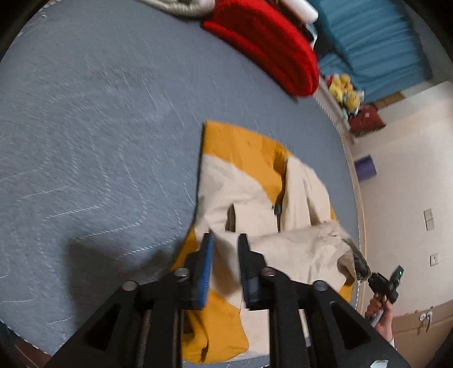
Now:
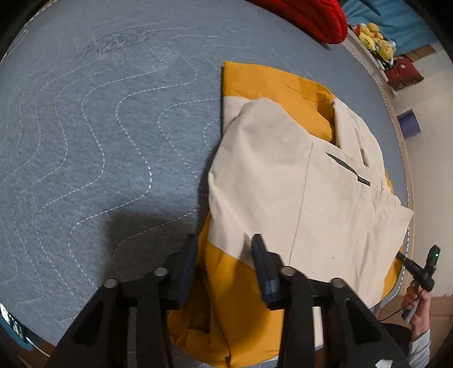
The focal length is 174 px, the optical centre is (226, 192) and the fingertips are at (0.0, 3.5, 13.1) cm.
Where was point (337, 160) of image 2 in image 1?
[283, 210]
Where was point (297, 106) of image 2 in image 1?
[257, 164]
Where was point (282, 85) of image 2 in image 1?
[248, 145]
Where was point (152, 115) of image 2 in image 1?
[148, 159]
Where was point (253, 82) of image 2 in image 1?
[226, 143]
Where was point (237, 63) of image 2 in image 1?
[215, 124]
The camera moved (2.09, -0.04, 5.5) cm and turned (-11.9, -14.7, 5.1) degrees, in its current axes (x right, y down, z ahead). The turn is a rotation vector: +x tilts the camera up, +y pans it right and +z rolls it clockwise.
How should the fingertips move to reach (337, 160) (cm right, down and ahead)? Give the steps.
Same point in image 1: (283, 210)
Lens distortion: too large to triangulate
Depth by eye ≈ 18.3 cm
Right of the camera ≈ 14.1 cm
Down from the camera ≈ -4.0 cm
From the fingertips = (right, down, depth) - fingertips = (14.1, -4.0, 18.3) - (0.0, 3.5, 13.1) = (14.1, -7.5, 5.2) cm
If I closed now, would that point be between the fingertips? no
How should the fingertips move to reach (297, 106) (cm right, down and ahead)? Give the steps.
Same point in image 1: (257, 164)
Lens distortion: too large to triangulate
Depth by eye ≈ 19.9 cm
Right of the camera ≈ 9.6 cm
Down from the camera ≈ -11.6 cm
From the fingertips = (right, down, depth) - fingertips = (9.6, -11.6, 19.9) - (0.0, 3.5, 13.1) = (9.6, -15.1, 6.8) cm
If I closed now, would that point be between the fingertips? no
